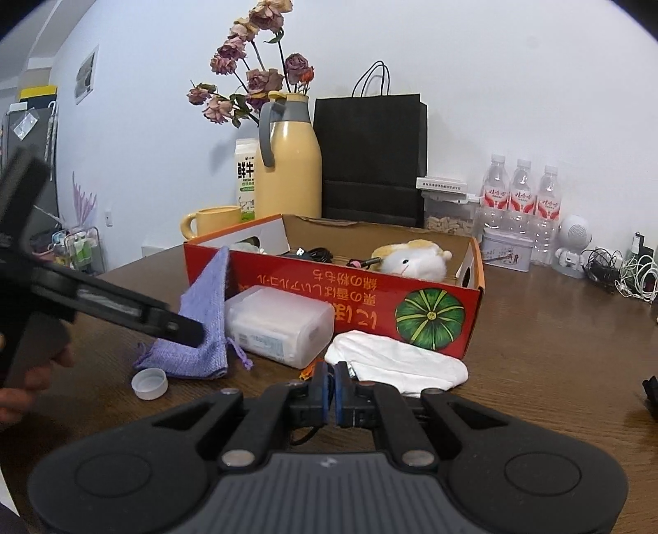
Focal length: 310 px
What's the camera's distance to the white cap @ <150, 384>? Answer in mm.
200
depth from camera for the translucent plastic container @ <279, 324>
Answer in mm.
238
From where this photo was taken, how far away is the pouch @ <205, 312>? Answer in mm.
263
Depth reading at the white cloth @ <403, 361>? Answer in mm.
232
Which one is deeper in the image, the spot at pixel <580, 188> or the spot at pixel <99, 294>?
spot at pixel <580, 188>
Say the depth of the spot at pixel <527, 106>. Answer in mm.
479
